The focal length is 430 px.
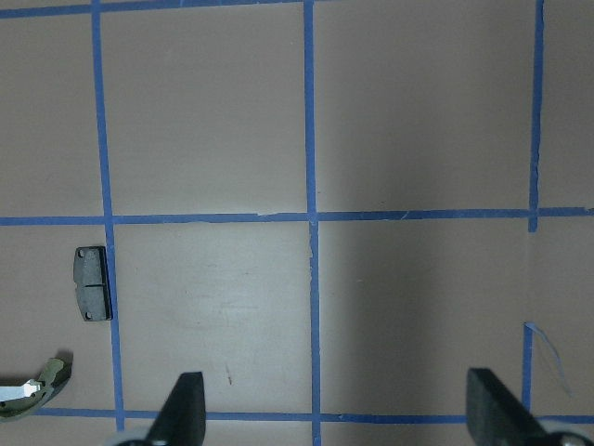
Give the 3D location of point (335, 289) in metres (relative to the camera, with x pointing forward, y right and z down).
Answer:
(0.495, 0.041, 0.074)

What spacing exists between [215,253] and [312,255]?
0.112 metres

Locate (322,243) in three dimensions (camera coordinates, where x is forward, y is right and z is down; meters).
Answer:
(0.491, 0.026, 0.022)

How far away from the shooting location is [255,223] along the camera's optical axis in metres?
0.494

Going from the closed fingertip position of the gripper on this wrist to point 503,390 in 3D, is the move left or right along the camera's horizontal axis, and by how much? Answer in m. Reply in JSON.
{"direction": "right", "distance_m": 0.047}

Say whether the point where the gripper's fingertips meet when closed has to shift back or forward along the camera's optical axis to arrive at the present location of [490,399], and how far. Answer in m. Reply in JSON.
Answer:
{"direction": "back", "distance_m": 0.034}

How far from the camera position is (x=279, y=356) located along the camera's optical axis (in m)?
0.507

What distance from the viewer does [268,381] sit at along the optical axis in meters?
0.511

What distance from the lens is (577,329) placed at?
481 mm

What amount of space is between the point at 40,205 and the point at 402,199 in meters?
0.423

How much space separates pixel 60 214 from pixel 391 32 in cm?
43.0

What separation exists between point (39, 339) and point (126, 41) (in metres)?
0.370

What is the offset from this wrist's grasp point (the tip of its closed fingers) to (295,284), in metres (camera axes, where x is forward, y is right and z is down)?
(0.337, -0.017, 0.012)

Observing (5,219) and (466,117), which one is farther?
(5,219)

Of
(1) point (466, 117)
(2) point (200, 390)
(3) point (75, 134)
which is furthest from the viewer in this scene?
(3) point (75, 134)

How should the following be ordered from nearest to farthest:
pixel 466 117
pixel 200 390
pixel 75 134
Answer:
pixel 200 390
pixel 466 117
pixel 75 134

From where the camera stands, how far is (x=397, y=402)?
19.78 inches

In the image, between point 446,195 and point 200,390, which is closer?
point 200,390

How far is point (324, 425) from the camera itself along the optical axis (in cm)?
51.1

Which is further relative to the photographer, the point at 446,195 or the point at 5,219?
the point at 5,219

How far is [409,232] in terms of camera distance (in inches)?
19.02

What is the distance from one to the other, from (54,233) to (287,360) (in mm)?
314

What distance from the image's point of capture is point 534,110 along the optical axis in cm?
46.1

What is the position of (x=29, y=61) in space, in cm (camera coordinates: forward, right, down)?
(49.3, -31.1, -18.7)

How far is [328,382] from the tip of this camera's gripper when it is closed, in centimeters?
36.9

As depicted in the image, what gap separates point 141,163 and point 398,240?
30.7 centimetres

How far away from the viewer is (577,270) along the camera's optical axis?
475 mm
